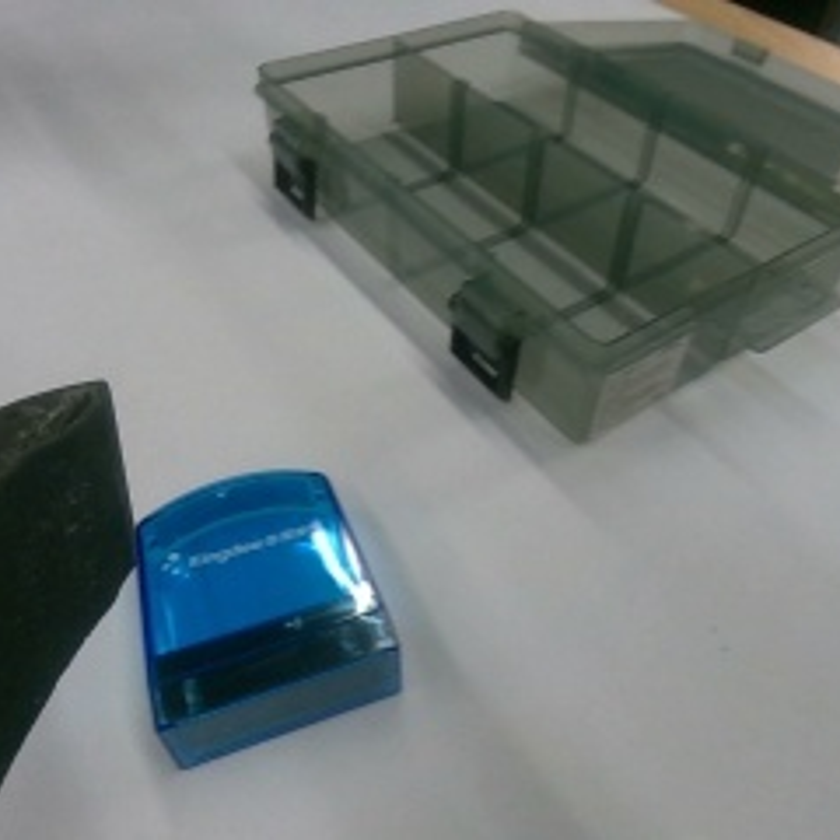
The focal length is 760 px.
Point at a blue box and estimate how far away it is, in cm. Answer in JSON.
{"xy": [260, 614], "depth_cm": 16.2}
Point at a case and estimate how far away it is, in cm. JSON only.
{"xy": [586, 194], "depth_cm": 26.8}
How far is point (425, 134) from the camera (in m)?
0.33
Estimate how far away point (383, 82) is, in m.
0.33
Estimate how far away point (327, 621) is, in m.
0.16
